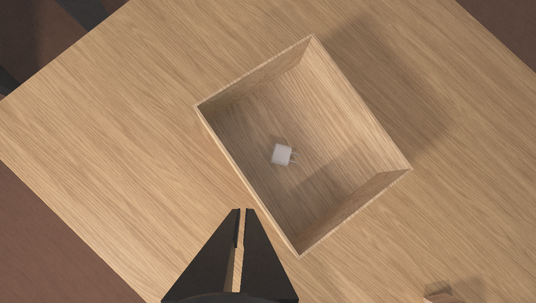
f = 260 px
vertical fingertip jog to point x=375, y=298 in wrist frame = Down by 288 millimeters.
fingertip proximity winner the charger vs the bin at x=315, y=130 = The charger.
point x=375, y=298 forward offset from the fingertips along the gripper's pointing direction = 141 millimeters.
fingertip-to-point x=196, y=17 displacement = Left by 97 millimeters / up by 102 millimeters / forward by 382 millimeters.
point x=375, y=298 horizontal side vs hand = Right.
